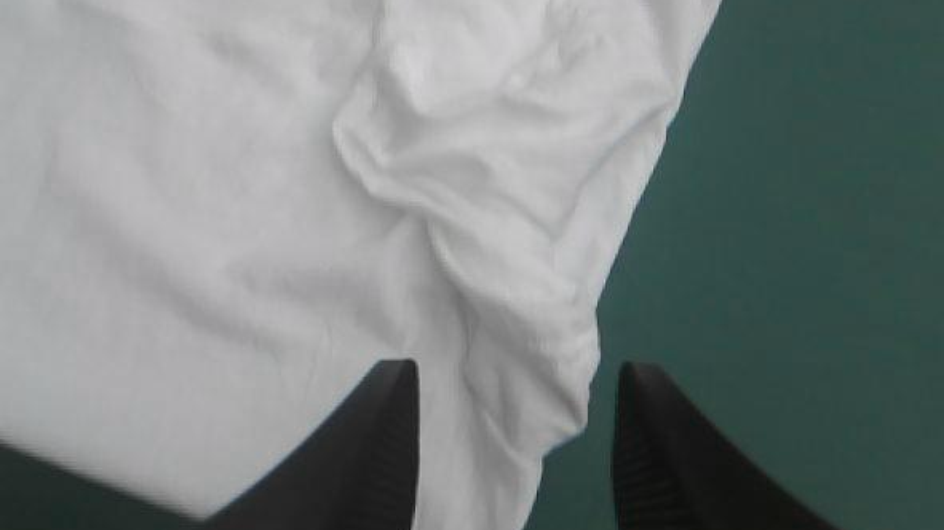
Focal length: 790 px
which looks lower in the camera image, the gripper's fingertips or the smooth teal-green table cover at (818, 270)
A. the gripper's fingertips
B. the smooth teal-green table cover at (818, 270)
A. the gripper's fingertips

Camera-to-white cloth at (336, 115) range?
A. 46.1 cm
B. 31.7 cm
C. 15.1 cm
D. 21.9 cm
B. 31.7 cm

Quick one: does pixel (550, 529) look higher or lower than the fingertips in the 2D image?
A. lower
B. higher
A. lower

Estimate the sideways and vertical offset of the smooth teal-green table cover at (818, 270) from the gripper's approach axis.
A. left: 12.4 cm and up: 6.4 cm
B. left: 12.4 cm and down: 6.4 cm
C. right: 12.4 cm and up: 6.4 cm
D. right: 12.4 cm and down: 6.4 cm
D. right: 12.4 cm and down: 6.4 cm

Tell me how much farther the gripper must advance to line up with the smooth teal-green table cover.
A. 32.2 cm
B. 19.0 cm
B. 19.0 cm

